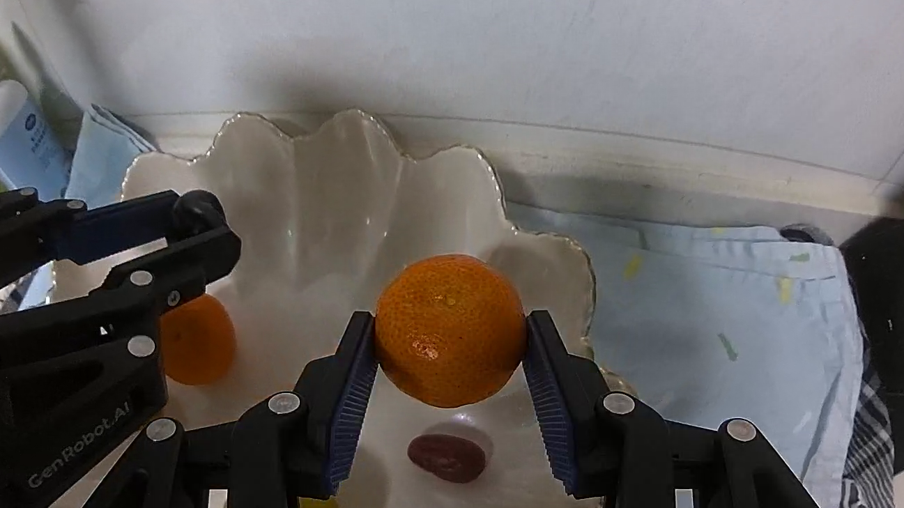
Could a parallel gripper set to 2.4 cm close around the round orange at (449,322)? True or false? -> False.
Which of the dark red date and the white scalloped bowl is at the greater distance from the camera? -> The white scalloped bowl.
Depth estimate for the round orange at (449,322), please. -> 10.5 cm.
